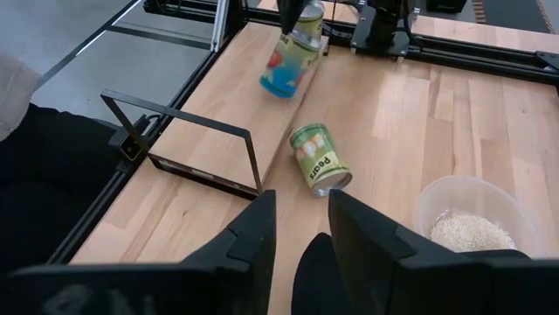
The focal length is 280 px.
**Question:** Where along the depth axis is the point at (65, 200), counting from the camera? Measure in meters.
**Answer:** 0.56 m

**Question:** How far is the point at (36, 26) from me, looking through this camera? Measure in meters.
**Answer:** 2.23 m

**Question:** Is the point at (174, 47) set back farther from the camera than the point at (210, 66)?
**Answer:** Yes

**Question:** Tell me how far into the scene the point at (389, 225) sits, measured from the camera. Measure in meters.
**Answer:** 0.07 m

